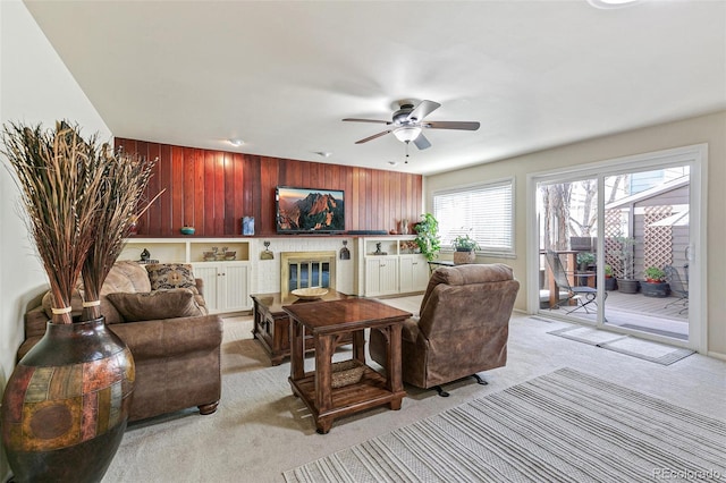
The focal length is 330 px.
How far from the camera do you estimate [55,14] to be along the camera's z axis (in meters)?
1.89

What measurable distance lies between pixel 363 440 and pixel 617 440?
4.85 ft

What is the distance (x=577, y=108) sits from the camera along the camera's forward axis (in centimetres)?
322

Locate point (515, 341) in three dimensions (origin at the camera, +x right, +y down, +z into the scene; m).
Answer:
(1.70, 1.12, 3.69)

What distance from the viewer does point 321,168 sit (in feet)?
19.1

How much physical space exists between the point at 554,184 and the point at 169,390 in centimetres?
511

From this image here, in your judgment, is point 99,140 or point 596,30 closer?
point 596,30

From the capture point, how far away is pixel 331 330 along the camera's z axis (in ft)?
6.62

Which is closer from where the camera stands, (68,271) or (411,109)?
(68,271)

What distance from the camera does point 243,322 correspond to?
4.53 metres

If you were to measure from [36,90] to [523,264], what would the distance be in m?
5.52

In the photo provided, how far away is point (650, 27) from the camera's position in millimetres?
1988

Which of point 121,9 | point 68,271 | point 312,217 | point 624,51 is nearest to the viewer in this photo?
point 68,271

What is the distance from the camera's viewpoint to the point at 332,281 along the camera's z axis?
5.82 metres

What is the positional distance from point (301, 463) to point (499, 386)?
1.66 meters

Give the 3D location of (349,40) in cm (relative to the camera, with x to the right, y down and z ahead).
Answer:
(-8, -129, 212)

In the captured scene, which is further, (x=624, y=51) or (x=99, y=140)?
(x=99, y=140)

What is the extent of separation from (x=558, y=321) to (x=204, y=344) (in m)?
4.46

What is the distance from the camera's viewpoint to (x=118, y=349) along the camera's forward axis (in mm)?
1613

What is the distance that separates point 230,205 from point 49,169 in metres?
3.71

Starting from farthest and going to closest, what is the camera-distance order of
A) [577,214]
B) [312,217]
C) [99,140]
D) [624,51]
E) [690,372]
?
1. [312,217]
2. [577,214]
3. [99,140]
4. [690,372]
5. [624,51]

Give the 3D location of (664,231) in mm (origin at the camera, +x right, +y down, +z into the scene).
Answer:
(3370, -108, 3713)

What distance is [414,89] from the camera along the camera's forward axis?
2.81m
